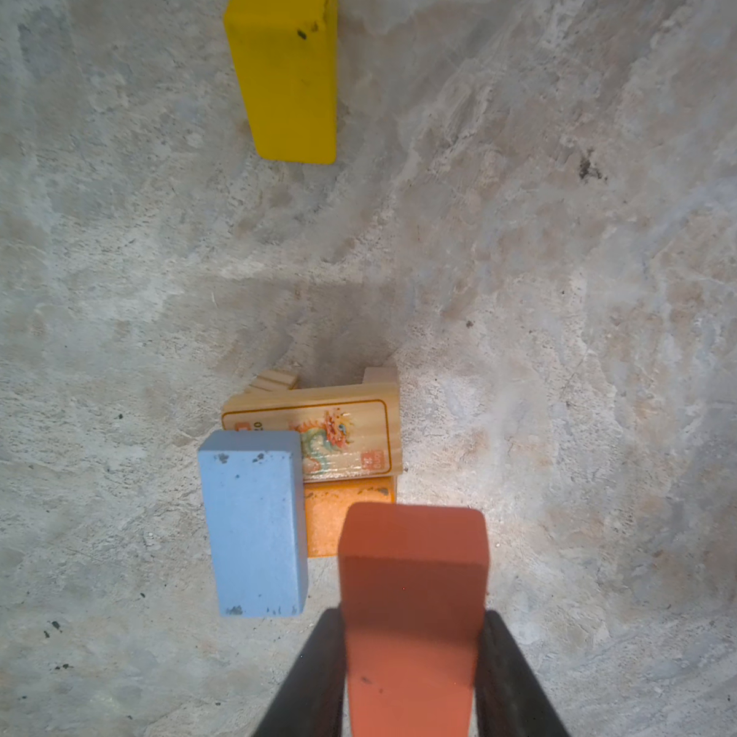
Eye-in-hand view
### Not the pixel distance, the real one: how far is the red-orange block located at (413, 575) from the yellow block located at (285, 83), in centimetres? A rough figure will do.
Roughly 14 centimetres.

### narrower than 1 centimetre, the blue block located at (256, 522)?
No.

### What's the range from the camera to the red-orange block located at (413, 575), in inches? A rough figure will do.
Roughly 3 inches.

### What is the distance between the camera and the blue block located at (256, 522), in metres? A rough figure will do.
Roughly 0.13 metres.

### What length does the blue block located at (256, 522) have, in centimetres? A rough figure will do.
Roughly 6 centimetres.

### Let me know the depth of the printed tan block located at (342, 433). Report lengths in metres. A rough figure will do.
Roughly 0.14 metres.

